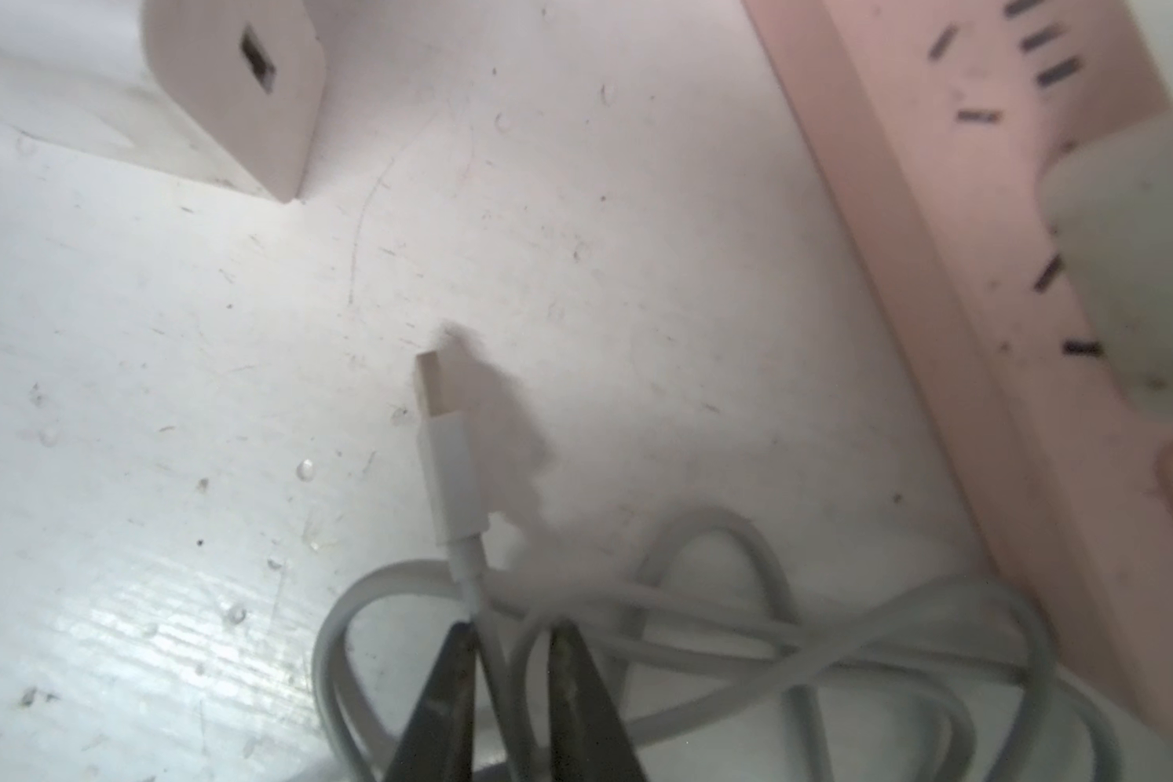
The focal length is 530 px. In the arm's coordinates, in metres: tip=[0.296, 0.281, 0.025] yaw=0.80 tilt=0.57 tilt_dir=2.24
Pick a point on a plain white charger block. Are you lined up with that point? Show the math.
Plain white charger block: pixel (105, 11)
Where the gripper would land: (507, 624)
Gap right in the image ~ -0.049 m
Gap up in the image ~ 0.081 m
Image right, in the arm's axes = (cos(yaw), sin(yaw)) = (cos(0.80), sin(0.80)) = (0.697, 0.717)
Image up, in the arm's axes = (-sin(yaw), cos(yaw)) = (-0.717, 0.697)
Move = gap right * image right + gap up * image up = -0.049 * (0.697, 0.717) + 0.081 * (-0.717, 0.697) = (-0.092, 0.021) m
Goal = tip + move = (0.296, 0.281) + (-0.092, 0.021) = (0.204, 0.302) m
Length of the move = sqrt((-0.092)**2 + 0.021**2) = 0.094 m
Lined up (within 0.02 m)? 0.094 >= 0.02, so no
